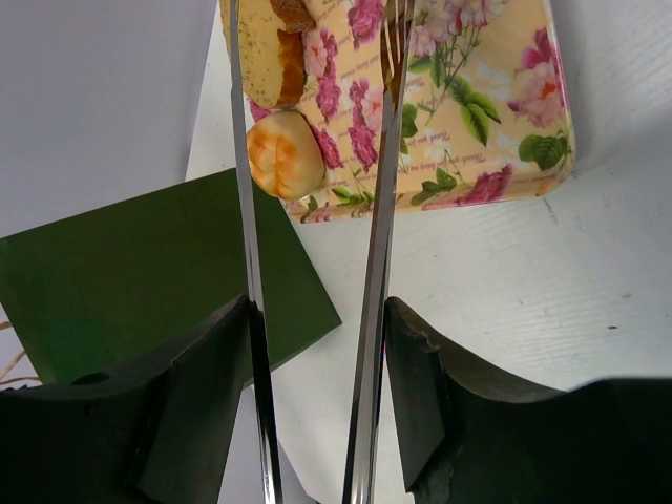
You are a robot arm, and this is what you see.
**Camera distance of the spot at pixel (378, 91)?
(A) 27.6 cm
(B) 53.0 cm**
A

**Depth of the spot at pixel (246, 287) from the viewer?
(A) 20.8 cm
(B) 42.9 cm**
B

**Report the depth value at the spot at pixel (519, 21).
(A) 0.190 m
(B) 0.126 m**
A

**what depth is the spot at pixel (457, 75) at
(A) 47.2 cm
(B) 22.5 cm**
B

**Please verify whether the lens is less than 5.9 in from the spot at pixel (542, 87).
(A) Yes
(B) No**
B

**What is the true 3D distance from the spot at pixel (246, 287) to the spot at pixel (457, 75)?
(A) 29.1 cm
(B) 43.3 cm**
A

